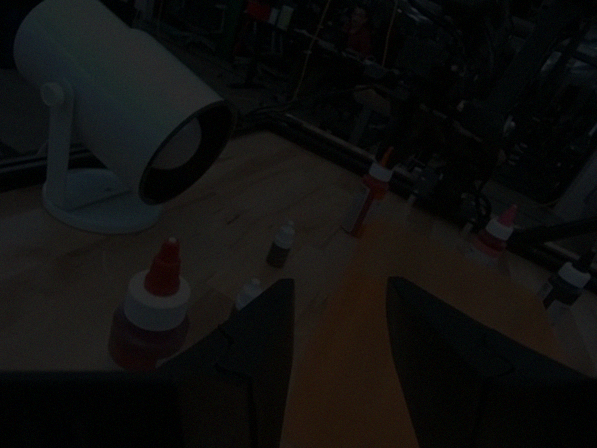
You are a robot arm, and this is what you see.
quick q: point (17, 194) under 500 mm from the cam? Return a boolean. True
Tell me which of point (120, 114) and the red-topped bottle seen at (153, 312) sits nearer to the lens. The red-topped bottle seen at (153, 312).
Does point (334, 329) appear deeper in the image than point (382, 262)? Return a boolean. False
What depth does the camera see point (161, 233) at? 384 mm.
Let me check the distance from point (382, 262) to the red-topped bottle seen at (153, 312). 310 mm.
